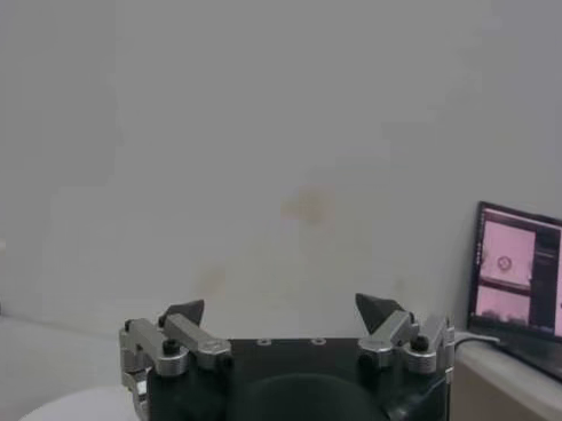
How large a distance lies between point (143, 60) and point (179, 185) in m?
0.249

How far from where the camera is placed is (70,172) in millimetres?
682

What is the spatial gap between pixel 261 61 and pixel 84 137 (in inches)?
14.32

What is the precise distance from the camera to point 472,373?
0.532 m

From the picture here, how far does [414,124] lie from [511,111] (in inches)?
8.68

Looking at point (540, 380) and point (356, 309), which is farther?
point (356, 309)

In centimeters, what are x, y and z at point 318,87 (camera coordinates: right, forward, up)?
(7.2, 73.6, 23.7)

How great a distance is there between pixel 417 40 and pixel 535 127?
31.7 cm

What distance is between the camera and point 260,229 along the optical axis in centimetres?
71.9

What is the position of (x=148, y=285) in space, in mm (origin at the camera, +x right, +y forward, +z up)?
(-248, 689, -140)

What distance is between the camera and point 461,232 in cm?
79.0

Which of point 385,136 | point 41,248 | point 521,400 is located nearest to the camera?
point 521,400

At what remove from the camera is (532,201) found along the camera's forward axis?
0.822 metres

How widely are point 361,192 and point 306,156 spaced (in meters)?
0.131

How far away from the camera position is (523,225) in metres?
0.808

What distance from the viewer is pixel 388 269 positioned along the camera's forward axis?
763mm

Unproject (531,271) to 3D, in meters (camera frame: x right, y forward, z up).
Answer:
(0.512, 0.785, -0.126)

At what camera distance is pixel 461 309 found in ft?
2.573

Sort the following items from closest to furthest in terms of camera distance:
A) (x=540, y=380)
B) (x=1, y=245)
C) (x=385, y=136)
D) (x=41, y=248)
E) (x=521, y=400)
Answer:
(x=1, y=245) → (x=521, y=400) → (x=540, y=380) → (x=41, y=248) → (x=385, y=136)

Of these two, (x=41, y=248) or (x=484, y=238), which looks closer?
(x=41, y=248)

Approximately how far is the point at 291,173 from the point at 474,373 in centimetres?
43.7

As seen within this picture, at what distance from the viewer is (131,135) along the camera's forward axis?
0.695 m

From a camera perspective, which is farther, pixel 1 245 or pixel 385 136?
pixel 385 136
